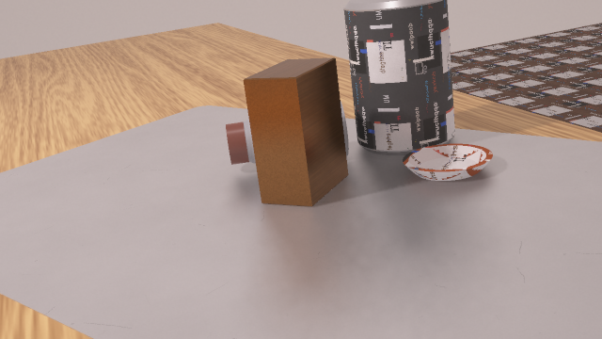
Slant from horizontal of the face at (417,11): 90 degrees
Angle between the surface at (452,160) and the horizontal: 2 degrees
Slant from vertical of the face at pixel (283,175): 0 degrees
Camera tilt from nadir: 72 degrees
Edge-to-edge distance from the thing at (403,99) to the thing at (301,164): 0.04 metres
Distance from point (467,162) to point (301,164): 0.12 metres
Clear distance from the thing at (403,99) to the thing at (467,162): 0.01 metres
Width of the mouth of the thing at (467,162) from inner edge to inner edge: 0.05 metres
